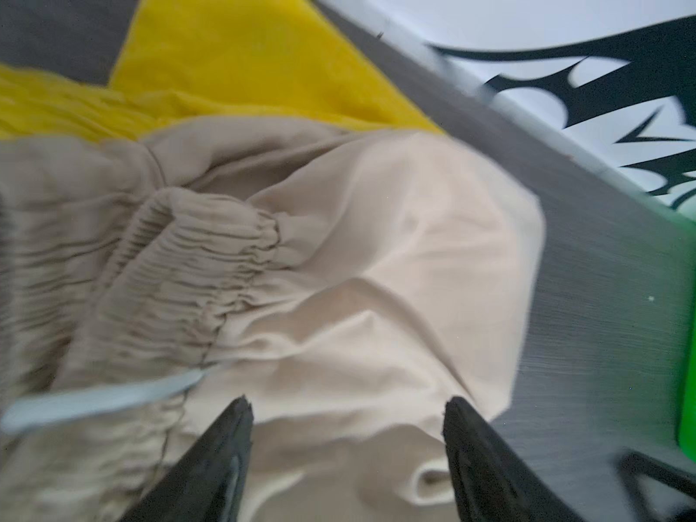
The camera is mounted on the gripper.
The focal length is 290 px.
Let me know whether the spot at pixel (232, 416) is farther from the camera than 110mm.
no
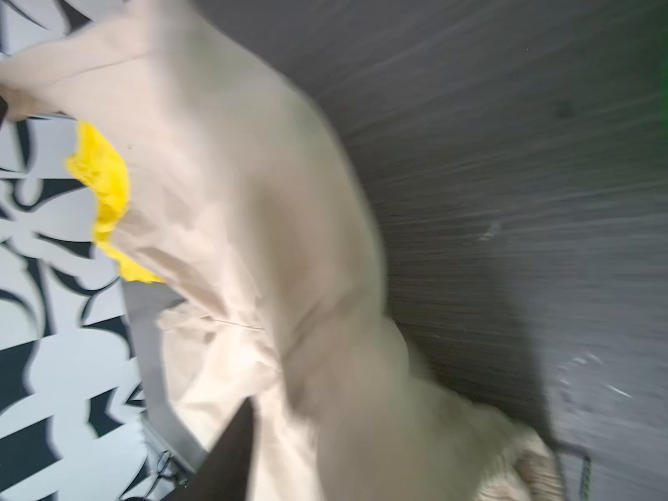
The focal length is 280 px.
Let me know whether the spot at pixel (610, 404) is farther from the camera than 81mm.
yes
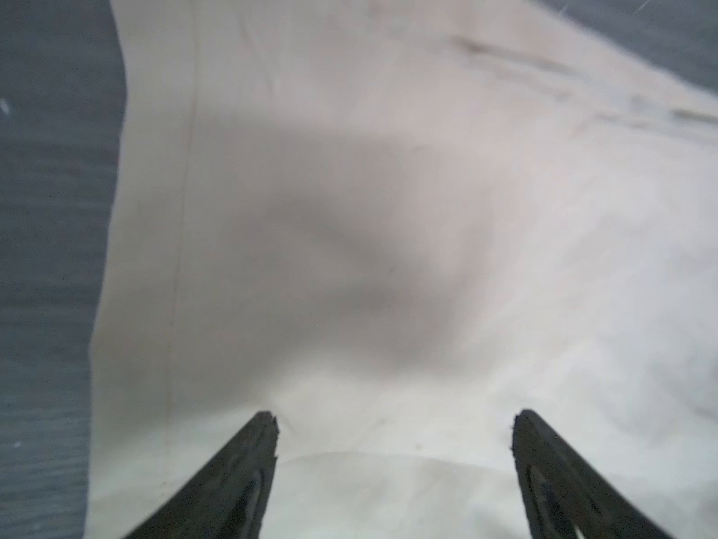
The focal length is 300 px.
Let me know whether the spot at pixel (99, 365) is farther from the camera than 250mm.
no
